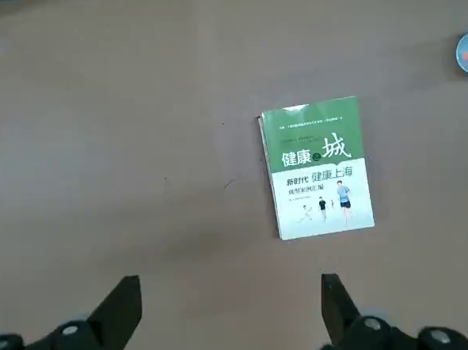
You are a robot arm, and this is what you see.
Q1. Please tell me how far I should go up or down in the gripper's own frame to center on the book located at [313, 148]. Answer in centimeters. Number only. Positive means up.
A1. 4.5

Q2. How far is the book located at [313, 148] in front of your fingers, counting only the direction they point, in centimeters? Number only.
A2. 40.8

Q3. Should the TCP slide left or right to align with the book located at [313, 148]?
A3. right

